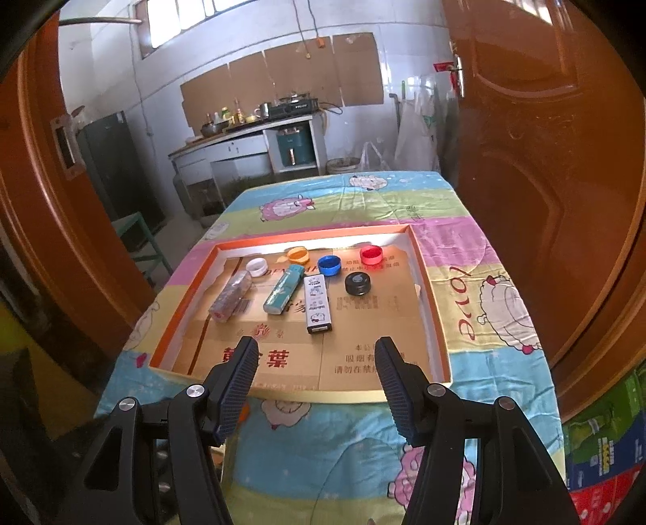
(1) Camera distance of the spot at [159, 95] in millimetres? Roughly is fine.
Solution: 1626 mm.
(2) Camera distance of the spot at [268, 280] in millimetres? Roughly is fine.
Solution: 330 mm.
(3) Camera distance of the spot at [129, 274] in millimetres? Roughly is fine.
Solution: 314 mm.
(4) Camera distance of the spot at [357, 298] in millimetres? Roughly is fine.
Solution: 277 mm.
